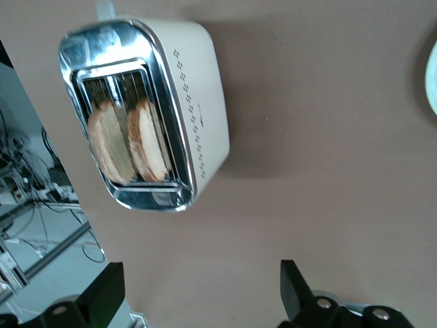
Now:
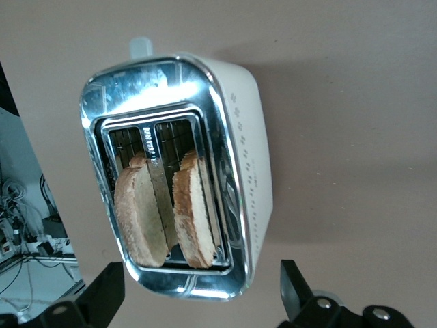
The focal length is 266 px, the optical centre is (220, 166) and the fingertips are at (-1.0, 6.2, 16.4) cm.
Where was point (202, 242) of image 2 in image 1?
[153, 163]
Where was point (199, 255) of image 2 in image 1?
[149, 171]
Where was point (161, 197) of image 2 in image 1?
[125, 132]
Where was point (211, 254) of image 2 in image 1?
[162, 173]
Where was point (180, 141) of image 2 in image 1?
[141, 90]
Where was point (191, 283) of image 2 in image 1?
[154, 198]
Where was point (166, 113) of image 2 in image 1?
[123, 66]
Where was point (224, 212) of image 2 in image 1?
[170, 143]
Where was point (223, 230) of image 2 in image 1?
[172, 157]
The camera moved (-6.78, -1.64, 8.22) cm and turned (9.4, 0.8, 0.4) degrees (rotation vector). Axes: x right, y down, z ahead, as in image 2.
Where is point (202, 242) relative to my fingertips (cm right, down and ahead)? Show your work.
Same point in image 1: (153, 163)
Lens distortion: small
With the camera's turn undone = (153, 163) rotated by (-9.4, -0.8, -0.4) degrees = (148, 208)
Shift in x = 148 − 202 = -54 px
Pixels from centre = 148 − 220 = -72 px
Depth = (focal length × move right − pixels from centre × move ahead) ÷ shift = (266 × (-6.78) − (-72) × 8.22) ÷ (-54) = (-1803.48 − (-591.84)) ÷ (-54) = -1211.64 ÷ (-54) = 22.4 cm
Right of the camera = (x − centre x) × depth ÷ focal length = (202 − 220) × 22.4 ÷ 266 = -1.5 cm
Down from the camera = (y − centre y) × depth ÷ focal length = (242 − 166) × 22.4 ÷ 266 = 6.4 cm
From the fingertips = (right, down, depth) − fingertips = (-1.5, 6.4, 22.4) − (-1.0, 6.2, 16.4) = (-0.5, 0.2, 6.0) cm
If I closed now, would that point be between the fingertips? no
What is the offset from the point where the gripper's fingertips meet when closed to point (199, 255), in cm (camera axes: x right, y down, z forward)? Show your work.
Same point in image 1: (149, 171)
Lens distortion: small
With the camera's turn undone = (149, 171) rotated by (-9.4, -0.8, -0.4) degrees = (144, 216)
Shift in x = 144 − 199 = -55 px
Pixels from centre = 144 − 220 = -76 px
Depth = (focal length × move right − pixels from centre × move ahead) ÷ shift = (266 × (-6.78) − (-76) × 8.22) ÷ (-55) = (-1803.48 − (-624.72)) ÷ (-55) = -1178.76 ÷ (-55) = 21.4 cm
Right of the camera = (x − centre x) × depth ÷ focal length = (199 − 220) × 21.4 ÷ 266 = -1.7 cm
Down from the camera = (y − centre y) × depth ÷ focal length = (255 − 166) × 21.4 ÷ 266 = 7.2 cm
From the fingertips = (right, down, depth) − fingertips = (-1.7, 7.2, 21.4) − (-1.0, 6.2, 16.4) = (-0.7, 1.0, 5.0) cm
If I closed now, would that point be between the fingertips? no
